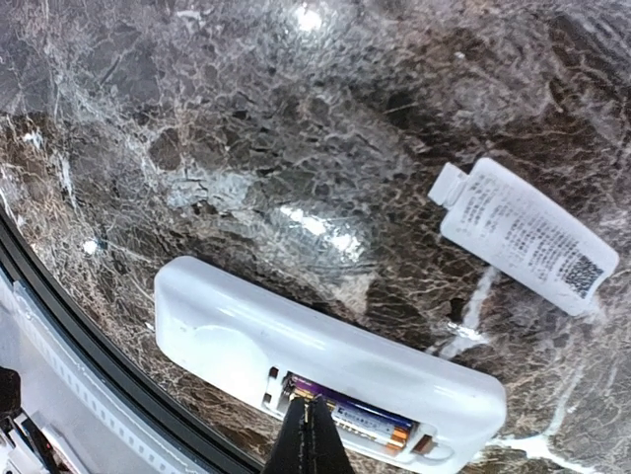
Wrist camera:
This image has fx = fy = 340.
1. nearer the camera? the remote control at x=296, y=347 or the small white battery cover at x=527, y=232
The small white battery cover.
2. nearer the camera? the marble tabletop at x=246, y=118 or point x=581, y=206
Point x=581, y=206.
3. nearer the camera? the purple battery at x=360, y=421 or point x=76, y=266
The purple battery at x=360, y=421.
